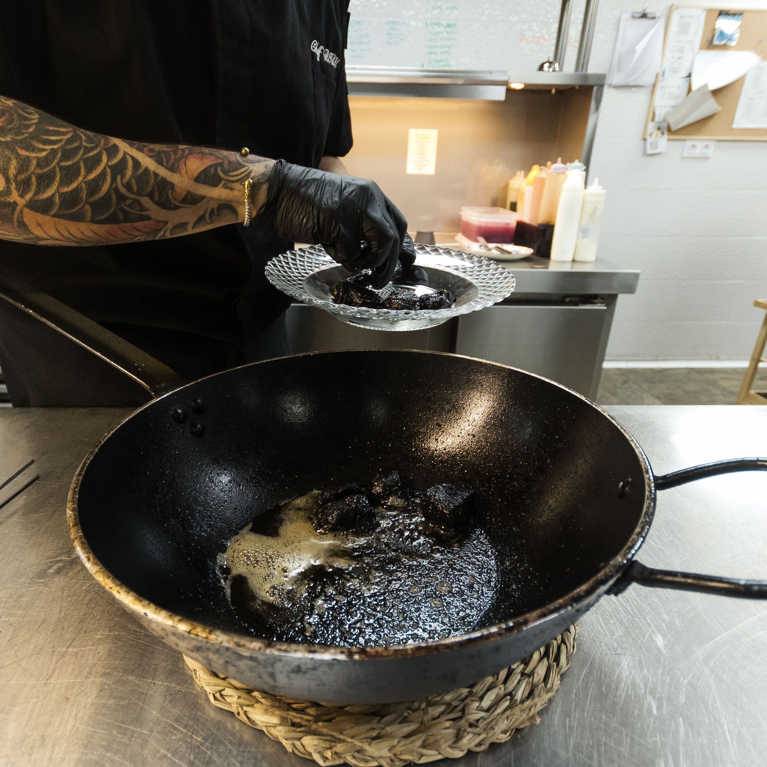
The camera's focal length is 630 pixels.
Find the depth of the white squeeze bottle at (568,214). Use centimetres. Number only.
127.0
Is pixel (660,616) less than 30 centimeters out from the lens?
No
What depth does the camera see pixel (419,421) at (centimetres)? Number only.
55.9
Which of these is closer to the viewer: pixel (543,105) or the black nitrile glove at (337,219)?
black nitrile glove at (337,219)
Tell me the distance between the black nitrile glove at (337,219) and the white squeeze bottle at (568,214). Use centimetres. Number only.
84.9
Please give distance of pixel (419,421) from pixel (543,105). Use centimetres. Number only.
126.9
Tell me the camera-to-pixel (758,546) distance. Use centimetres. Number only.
50.9
